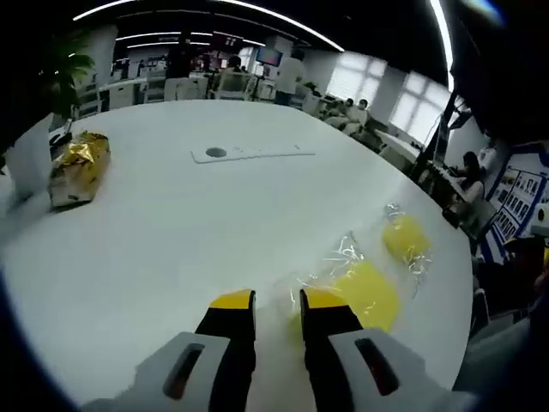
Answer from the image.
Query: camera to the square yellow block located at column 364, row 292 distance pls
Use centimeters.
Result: 13.3 centimeters
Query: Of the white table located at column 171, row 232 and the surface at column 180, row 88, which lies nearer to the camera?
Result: the white table located at column 171, row 232
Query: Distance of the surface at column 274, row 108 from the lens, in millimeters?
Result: 848 millimeters
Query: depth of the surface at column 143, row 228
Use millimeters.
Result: 165 millimeters
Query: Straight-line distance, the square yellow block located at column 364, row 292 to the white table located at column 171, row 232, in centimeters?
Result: 20.3 centimeters
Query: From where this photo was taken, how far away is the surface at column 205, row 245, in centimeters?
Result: 17.9 centimeters
